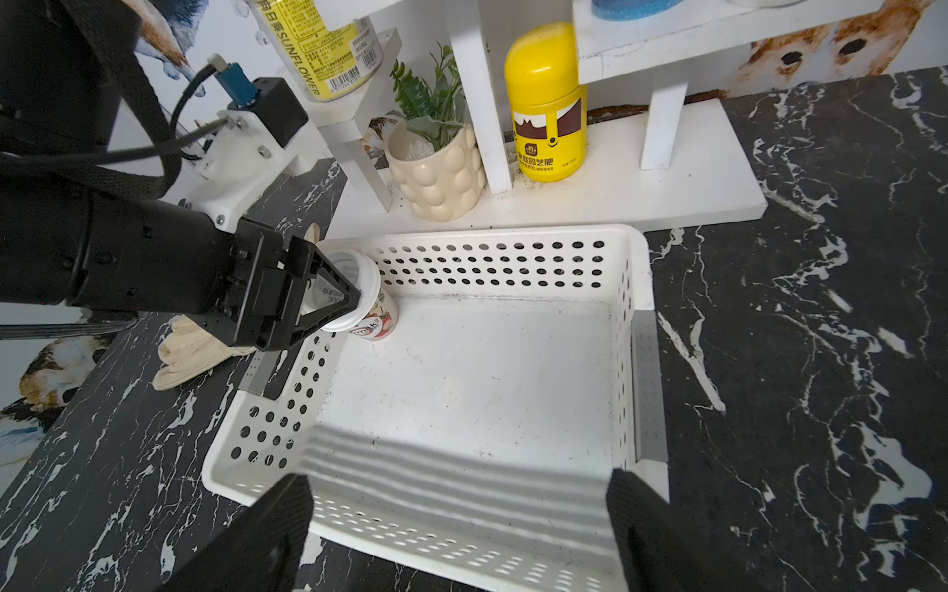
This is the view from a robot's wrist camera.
Gripper fingertips — closer to the white perforated basket @ [502, 257] or the cream plant pot @ [435, 178]? My pick is the white perforated basket.
